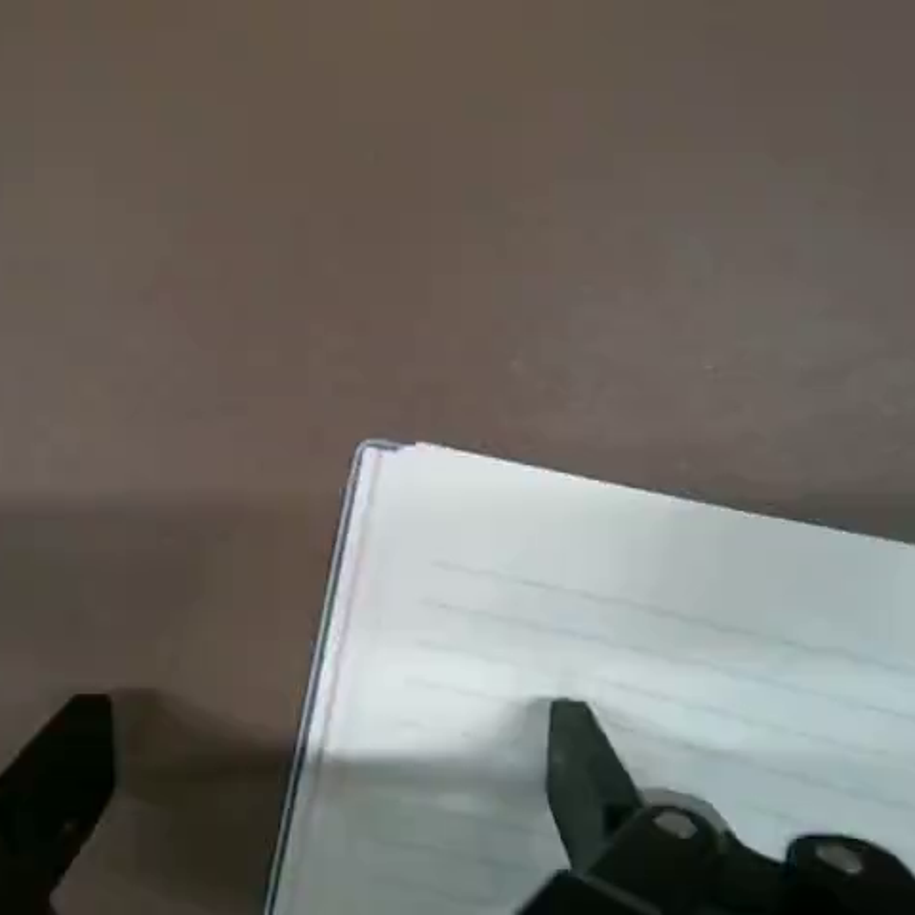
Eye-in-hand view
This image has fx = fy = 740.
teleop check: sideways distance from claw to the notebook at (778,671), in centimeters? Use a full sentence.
Relative to the jaws, the side-to-side position of the notebook at (778,671) is 8.6 centimeters to the right.

